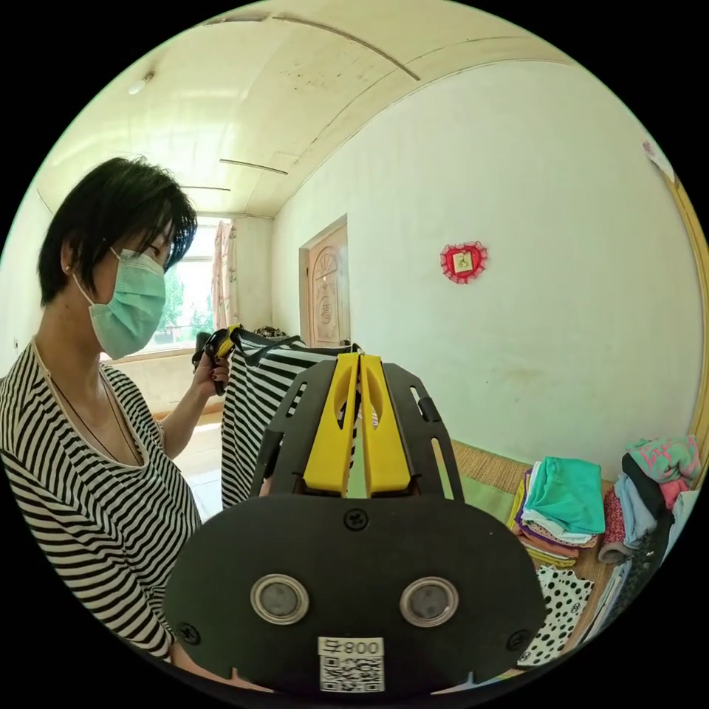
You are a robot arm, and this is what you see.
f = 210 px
depth to the point at (484, 441) = 99 centimetres
the point at (231, 303) behind the point at (360, 336) (depth) = 103 centimetres
estimated depth of the point at (237, 249) = 267 centimetres
closest to lens, the point at (399, 267) or the point at (439, 247) = the point at (439, 247)
camera range to the point at (436, 319) = 116 centimetres
